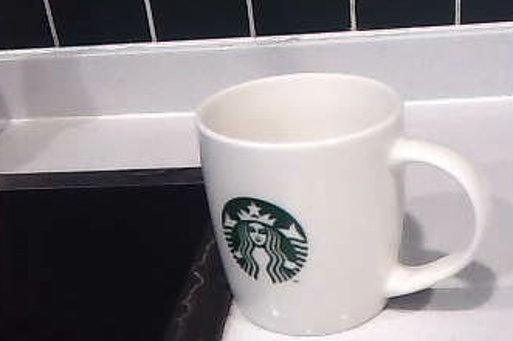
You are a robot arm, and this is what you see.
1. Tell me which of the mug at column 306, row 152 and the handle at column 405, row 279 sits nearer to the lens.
The mug.
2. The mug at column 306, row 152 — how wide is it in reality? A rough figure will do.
Around 4 inches.
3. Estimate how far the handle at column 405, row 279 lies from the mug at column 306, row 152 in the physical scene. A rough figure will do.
Around 3 inches.
